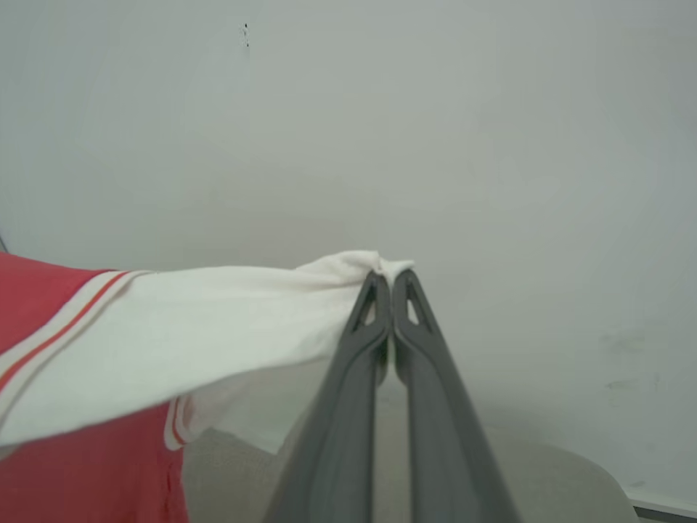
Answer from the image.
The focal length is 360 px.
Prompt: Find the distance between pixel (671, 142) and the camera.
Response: 40.5 centimeters

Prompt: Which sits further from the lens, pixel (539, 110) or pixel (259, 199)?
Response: pixel (259, 199)

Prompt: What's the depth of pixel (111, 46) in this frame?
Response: 57.2 centimeters

